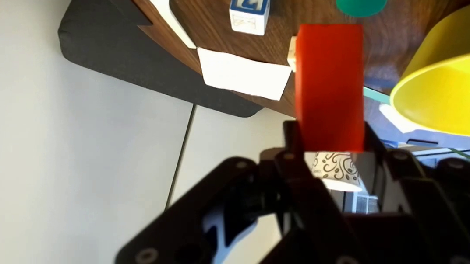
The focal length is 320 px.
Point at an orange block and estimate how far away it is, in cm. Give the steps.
Position in the image: (329, 61)
Opposite edges: (328, 25), (330, 151)
Apparent size = √((330 - 328)² + (151 - 25)²) = 126 px
True size ≈ 6.0 cm
Depth = focal length × true size / apparent size = 320 × 6.0 / 126 = 15.2 cm
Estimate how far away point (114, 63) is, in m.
1.366
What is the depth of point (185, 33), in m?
0.367
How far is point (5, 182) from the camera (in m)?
1.288
